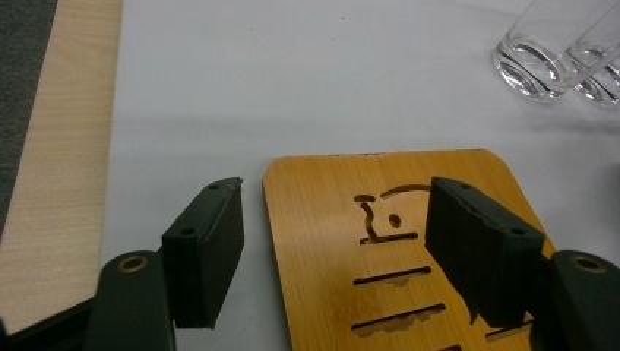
Is the trivet at (329,220) or is the point at (163,38) the farther one from the camera? Answer in a sentence.
It would be the point at (163,38).
farther from camera: the point at (240,34) or the point at (275,247)? Answer in a sentence.
That would be the point at (240,34).
How far into the scene is the point at (594,104), counting from the camera? Answer in a sentence.
The depth is 27 cm.
what is distance between the point at (163,38) and the trivet at (329,220)
Tell me briefly.
roughly 13 cm
Between the point at (594,104) and the point at (489,306), how far is it? Tell me briefly.
Around 30 cm.
Tell me if the point at (489,306) is nearer to the camera than 5 cm. Write 1 for yes and 0 for no.
0
